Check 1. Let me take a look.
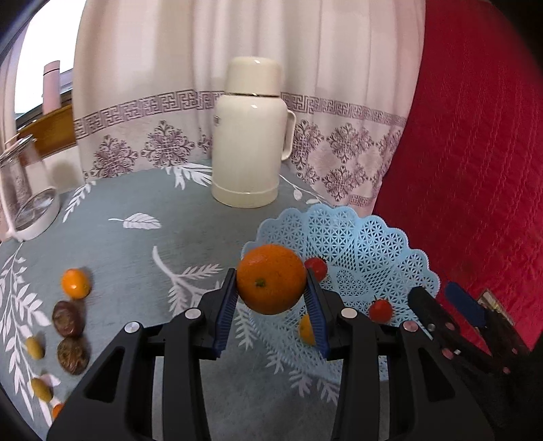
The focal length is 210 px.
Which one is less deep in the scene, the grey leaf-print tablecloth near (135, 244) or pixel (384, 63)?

The grey leaf-print tablecloth near (135, 244).

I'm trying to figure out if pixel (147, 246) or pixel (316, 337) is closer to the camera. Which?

Pixel (316, 337).

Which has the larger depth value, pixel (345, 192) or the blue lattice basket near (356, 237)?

Pixel (345, 192).

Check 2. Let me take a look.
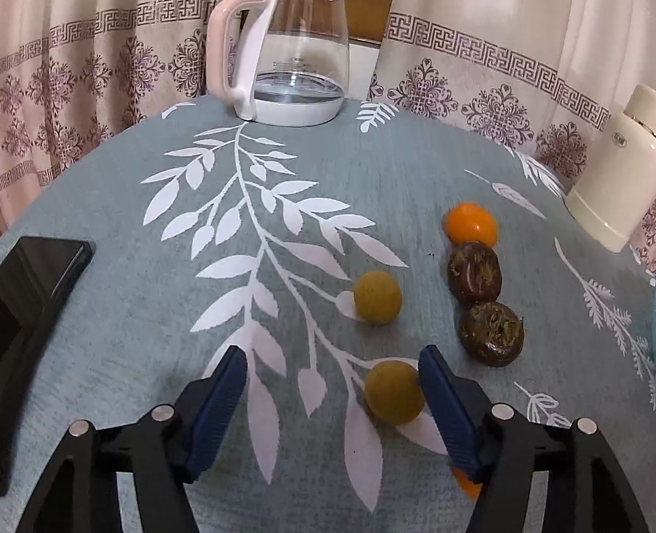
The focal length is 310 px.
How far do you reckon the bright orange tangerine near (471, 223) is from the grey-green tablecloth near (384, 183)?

9.1 cm.

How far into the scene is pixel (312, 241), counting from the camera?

19.9 cm.

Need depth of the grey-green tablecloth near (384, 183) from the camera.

26.7 cm.

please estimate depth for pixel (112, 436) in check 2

6.2 cm.

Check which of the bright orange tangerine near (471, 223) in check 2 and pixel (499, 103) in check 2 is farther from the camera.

Pixel (499, 103) in check 2.

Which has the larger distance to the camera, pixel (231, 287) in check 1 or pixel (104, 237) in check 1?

Pixel (104, 237) in check 1.

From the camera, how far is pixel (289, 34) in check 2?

28.4 cm.

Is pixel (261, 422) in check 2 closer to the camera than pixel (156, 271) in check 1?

Yes.

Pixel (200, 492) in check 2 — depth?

8.7 cm.

